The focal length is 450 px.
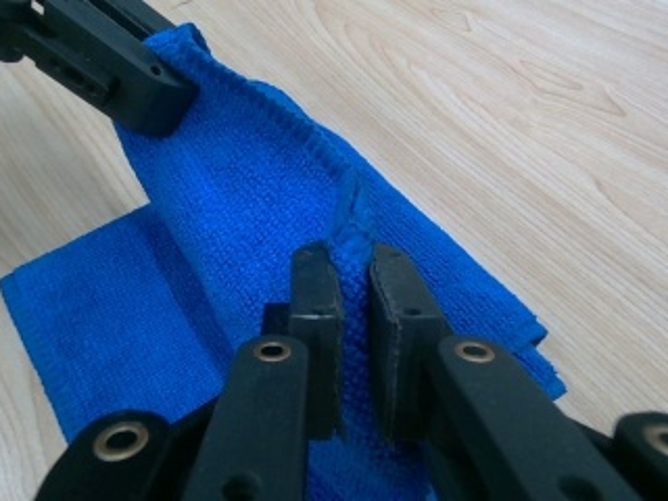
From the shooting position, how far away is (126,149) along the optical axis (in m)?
0.141

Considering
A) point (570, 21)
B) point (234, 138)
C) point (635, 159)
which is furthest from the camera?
point (570, 21)

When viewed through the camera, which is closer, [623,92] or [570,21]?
[623,92]

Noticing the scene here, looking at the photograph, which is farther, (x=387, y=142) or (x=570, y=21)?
(x=570, y=21)

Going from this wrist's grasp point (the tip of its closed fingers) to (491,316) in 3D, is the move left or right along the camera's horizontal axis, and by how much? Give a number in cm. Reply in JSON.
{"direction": "right", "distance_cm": 4.8}

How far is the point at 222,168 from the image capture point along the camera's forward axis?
0.134 meters

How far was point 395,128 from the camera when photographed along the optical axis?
0.230m

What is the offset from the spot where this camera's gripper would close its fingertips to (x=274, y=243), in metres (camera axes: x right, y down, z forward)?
(-0.019, -0.011, 0.018)

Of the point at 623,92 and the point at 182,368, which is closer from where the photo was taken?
the point at 182,368

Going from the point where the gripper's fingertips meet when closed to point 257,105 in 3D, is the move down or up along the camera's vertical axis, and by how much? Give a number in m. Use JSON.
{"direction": "up", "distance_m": 0.050}

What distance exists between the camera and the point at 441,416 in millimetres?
67

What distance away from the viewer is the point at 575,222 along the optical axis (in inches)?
7.82

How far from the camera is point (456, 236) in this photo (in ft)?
0.637

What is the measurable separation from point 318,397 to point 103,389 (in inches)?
3.87

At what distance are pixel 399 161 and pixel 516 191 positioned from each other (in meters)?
0.054

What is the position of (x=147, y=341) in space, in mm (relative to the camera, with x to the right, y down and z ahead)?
(-64, 31, 150)

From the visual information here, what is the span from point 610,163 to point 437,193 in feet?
0.274

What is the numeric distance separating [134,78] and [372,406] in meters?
0.100

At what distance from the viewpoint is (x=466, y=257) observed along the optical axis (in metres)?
0.165

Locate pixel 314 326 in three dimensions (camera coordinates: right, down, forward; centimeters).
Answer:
(-0.3, 1.3, 7.5)

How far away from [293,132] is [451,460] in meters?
0.098

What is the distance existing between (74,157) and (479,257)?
0.653 ft

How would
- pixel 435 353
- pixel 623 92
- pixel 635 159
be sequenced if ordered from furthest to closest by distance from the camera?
pixel 623 92 > pixel 635 159 > pixel 435 353

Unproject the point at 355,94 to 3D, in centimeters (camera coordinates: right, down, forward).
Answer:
(1.1, -8.4, 24.5)

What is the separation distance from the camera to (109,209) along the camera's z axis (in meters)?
0.201

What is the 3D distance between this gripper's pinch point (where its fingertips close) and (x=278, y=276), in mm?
19

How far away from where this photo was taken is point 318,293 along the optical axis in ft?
0.267
